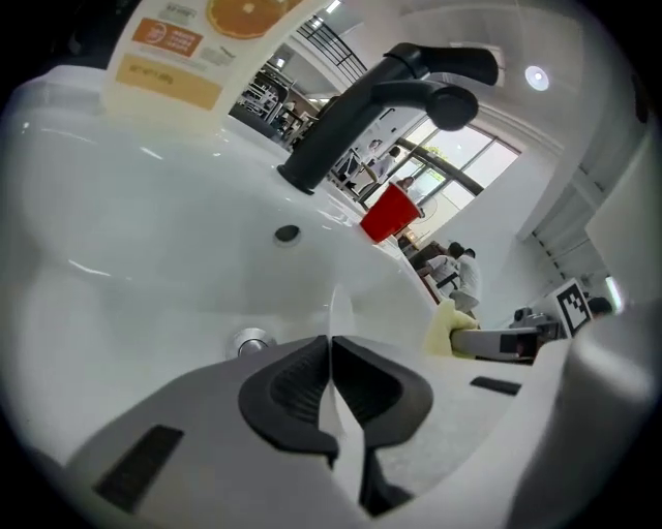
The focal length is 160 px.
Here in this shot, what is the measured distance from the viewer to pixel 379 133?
4416 millimetres

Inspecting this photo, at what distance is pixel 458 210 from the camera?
9.539 feet

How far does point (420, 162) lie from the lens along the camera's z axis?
12.115 feet

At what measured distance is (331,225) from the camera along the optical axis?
0.155 metres

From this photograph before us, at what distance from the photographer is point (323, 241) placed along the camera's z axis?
16.0cm

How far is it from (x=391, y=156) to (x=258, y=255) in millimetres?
4088

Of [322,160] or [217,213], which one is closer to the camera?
[217,213]

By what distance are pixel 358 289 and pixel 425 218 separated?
13.559ft

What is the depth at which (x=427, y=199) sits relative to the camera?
347.4 cm

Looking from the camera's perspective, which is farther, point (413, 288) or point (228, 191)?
point (413, 288)

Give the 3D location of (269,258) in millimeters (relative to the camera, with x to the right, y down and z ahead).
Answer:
(-56, -2, 143)

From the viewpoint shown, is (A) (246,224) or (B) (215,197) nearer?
(B) (215,197)

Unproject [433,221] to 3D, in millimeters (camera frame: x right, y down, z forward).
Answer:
(2540, -962, 3300)

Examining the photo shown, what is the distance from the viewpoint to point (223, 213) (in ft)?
0.325

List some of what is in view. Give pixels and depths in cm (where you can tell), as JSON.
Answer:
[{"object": "cloth", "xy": [447, 329], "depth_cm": 13.7}, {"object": "plate", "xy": [339, 314]}, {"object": "drain", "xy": [250, 342], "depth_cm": 14.4}]

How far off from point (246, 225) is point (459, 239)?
3.747 meters

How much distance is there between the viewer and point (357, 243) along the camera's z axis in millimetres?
190

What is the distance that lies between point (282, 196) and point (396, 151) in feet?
13.702
